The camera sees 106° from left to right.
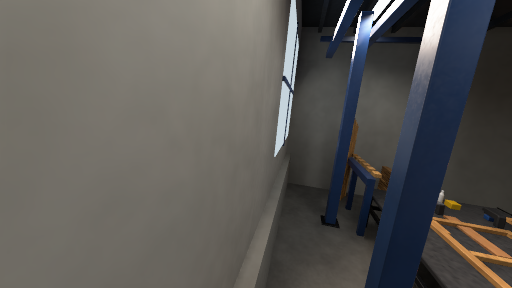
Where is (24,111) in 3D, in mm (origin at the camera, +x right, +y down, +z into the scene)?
(-285, -40, 239)

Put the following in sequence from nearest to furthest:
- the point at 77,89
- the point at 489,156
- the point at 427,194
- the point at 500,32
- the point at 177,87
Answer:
the point at 77,89 → the point at 177,87 → the point at 427,194 → the point at 500,32 → the point at 489,156

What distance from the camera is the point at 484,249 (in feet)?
7.82

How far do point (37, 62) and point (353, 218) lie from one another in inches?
205.68

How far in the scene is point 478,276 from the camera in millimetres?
1946

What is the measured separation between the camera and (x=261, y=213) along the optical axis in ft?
7.81

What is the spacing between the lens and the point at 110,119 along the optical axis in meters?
0.35

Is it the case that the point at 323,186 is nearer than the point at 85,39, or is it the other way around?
the point at 85,39

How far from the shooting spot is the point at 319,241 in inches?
140.03

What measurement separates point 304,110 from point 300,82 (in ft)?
2.69

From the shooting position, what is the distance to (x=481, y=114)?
4807 millimetres

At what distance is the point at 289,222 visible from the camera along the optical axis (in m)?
4.07

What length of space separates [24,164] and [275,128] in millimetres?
2469

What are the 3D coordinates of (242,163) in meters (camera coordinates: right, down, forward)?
(-0.086, 0.125, 1.241)

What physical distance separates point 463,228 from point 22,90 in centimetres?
428.7

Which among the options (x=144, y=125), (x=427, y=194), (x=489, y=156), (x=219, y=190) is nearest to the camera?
(x=144, y=125)

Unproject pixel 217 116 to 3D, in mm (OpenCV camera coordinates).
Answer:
(-156, -111, 784)

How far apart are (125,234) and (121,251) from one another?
0.03 meters

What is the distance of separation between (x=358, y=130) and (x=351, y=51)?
7.081ft

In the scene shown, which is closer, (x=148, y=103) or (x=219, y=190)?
(x=148, y=103)

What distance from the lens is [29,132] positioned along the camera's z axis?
9.66 inches

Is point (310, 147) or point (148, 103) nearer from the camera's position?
point (148, 103)

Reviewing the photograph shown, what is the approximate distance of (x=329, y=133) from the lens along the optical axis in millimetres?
5712
